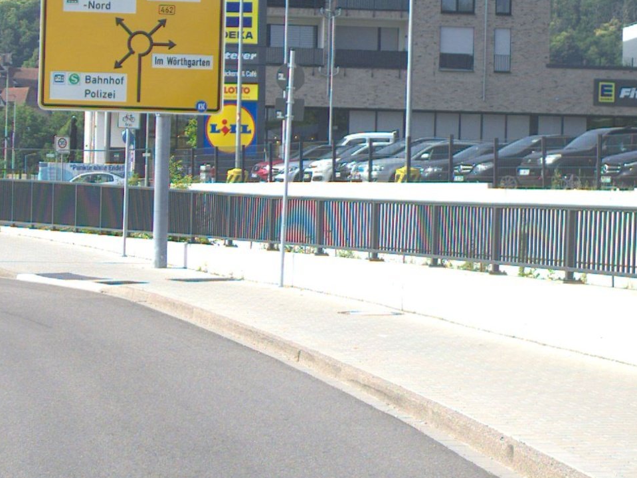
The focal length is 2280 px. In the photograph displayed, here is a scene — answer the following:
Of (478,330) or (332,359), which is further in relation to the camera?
(478,330)

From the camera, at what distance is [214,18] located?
38372mm

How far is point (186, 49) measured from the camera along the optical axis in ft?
126

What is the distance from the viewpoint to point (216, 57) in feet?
126

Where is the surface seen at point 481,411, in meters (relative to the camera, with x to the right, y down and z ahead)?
(1.12, 1.18, 15.74)

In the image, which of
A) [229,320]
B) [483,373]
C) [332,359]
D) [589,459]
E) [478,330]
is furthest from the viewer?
[229,320]

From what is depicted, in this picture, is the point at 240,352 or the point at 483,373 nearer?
the point at 483,373

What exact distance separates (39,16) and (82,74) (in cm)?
122

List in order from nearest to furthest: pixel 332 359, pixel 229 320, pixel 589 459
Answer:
pixel 589 459
pixel 332 359
pixel 229 320

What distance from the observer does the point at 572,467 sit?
41.2ft

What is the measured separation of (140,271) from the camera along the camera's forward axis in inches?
1420

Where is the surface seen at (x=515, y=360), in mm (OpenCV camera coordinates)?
(1747, 1075, 20337)

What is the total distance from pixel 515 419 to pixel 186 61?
23768mm

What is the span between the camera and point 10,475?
13.0 meters

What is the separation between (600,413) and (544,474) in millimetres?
2664

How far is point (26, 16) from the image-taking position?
39.9 m

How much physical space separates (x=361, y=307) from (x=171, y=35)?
1193cm

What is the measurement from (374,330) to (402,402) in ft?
19.7

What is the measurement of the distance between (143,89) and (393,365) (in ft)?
63.2

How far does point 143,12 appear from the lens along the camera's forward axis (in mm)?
38275

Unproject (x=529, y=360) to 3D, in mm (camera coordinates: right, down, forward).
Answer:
(1885, 1079, 20384)

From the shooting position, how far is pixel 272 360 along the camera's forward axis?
2134 centimetres

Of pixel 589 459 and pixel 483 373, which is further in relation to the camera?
pixel 483 373
